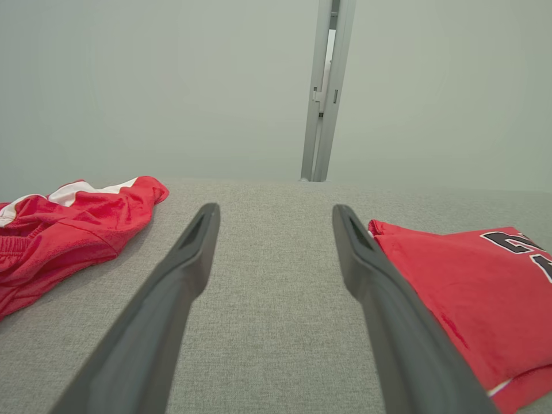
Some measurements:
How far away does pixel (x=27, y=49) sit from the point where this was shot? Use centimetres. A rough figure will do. Approximately 64 cm
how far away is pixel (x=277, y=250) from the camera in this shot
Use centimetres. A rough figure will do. Approximately 33 cm
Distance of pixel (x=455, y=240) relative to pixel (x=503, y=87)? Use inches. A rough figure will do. Approximately 28 in
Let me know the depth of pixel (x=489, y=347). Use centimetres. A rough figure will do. Approximately 21 cm
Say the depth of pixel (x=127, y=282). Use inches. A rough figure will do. Approximately 11 in
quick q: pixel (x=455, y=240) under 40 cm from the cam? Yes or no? Yes
